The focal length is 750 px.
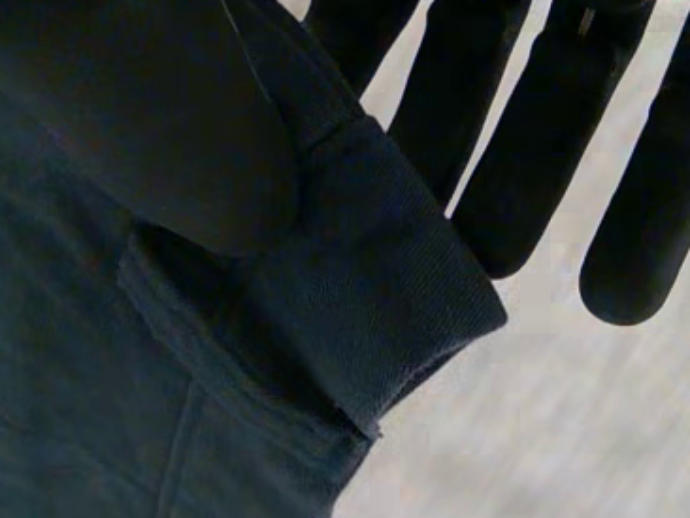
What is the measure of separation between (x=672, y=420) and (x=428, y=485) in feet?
0.677

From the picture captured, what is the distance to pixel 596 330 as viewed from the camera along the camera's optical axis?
1.949 feet

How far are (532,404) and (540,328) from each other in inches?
2.47

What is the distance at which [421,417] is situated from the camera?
617mm

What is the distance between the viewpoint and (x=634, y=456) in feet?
1.920

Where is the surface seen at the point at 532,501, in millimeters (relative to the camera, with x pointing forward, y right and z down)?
(598, 156, 202)

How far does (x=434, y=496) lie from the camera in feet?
2.011

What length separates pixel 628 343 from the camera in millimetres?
589

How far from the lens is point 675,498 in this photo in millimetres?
578

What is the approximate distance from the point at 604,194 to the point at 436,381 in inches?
8.11

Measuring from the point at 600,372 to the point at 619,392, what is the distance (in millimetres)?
23

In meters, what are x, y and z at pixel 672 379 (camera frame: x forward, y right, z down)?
(0.582, 0.266, 0.098)

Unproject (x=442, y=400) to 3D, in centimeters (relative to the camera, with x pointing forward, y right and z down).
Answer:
(61.4, 8.2, 11.9)

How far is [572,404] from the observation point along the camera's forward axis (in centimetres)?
59.5

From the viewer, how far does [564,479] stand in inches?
23.40

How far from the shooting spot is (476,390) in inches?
24.01
